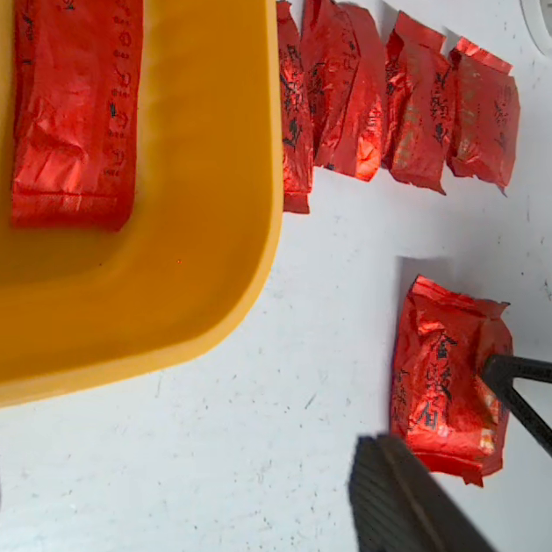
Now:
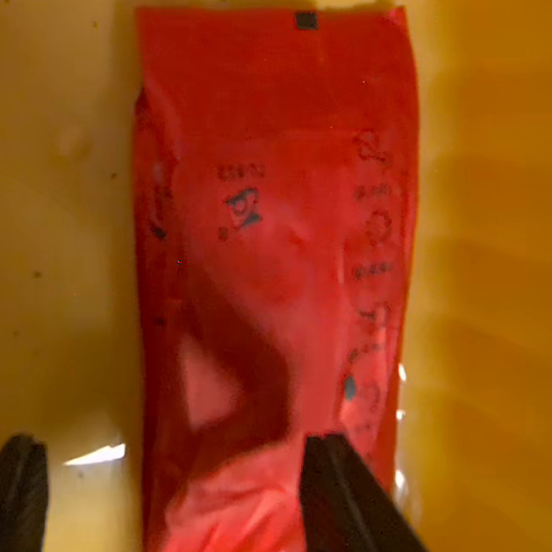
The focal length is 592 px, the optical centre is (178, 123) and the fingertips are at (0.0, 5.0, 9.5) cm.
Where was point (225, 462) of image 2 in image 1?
[55, 126]
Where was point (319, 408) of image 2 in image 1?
[100, 111]
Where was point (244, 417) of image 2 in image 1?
[65, 104]
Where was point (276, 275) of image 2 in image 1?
[81, 36]
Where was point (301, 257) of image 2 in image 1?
[92, 34]
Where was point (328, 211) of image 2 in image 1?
[103, 21]
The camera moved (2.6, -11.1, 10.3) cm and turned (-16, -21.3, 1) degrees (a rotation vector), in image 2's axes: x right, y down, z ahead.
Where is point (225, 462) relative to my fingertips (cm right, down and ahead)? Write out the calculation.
Same point in image 1: (55, 126)
Lens distortion: small
Without the rotation = (55, 126) rotated by (16, 21.3, -1) degrees = (277, -45)
Parallax in y = -45 - 462 = -507 px
Pixels from centre = -45 - 123 = -168 px
Depth = (focal length * move down - pixels from centre * move ahead) / parallax = (592 * (-11.1) - (-168) * 10.3) / (-507) = (-6571.2 - (-1730.4)) / (-507) = -4840.8 / (-507) = 9.5 cm
Right of the camera ~ 0.8 cm
Down from the camera ~ 5.1 cm
Offset = (right, down, depth) - fingertips = (0.8, 5.1, 9.5) - (0.0, 5.0, 9.5) = (0.8, 0.1, 0.0) cm
Between the fingers? yes
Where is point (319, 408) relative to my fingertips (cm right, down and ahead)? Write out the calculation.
Same point in image 1: (100, 111)
Lens distortion: small
Without the rotation = (100, 111) rotated by (16, 21.3, -1) degrees = (325, -65)
Parallax in y = -65 - 408 = -473 px
Pixels from centre = -65 - 123 = -188 px
Depth = (focal length * move down - pixels from centre * move ahead) / parallax = (592 * (-11.1) - (-188) * 10.3) / (-473) = (-6571.2 - (-1936.4)) / (-473) = -4634.8 / (-473) = 9.8 cm
Right of the camera ~ 2.3 cm
Down from the camera ~ 4.4 cm
Offset = (right, down, depth) - fingertips = (2.3, 4.4, 9.8) - (0.0, 5.0, 9.5) = (2.3, -0.6, 0.3) cm
Between the fingers? maybe
